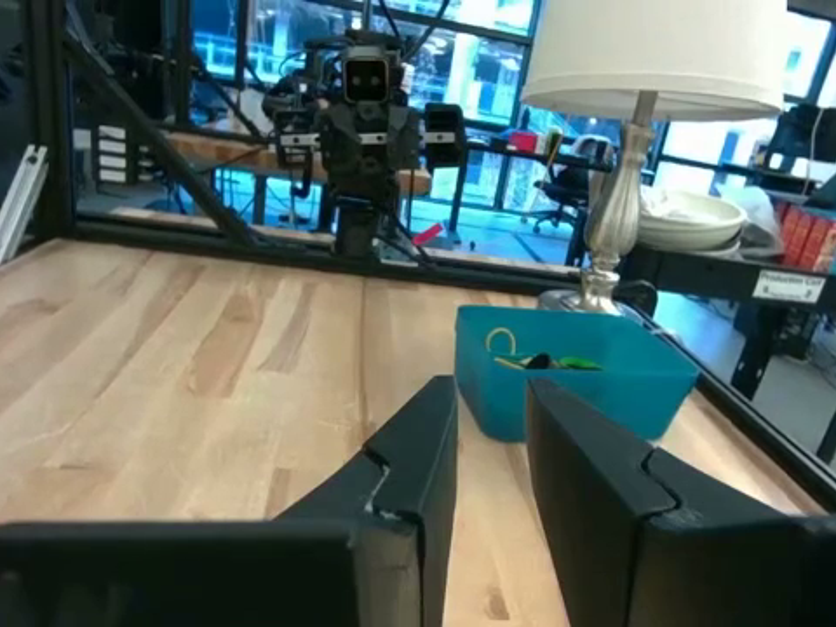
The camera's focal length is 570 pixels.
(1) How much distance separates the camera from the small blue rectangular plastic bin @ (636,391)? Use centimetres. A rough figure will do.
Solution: 44 cm
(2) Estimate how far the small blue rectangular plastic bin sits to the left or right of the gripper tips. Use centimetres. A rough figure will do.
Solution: right by 13 cm
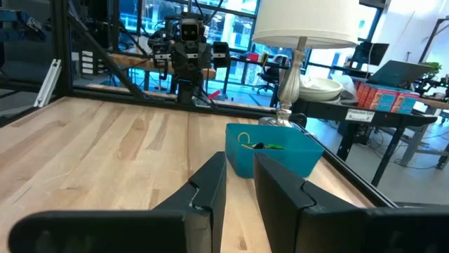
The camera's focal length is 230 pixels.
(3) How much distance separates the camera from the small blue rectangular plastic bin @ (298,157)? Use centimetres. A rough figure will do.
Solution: 44 cm
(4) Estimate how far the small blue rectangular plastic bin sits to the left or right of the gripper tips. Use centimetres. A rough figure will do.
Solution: right by 13 cm
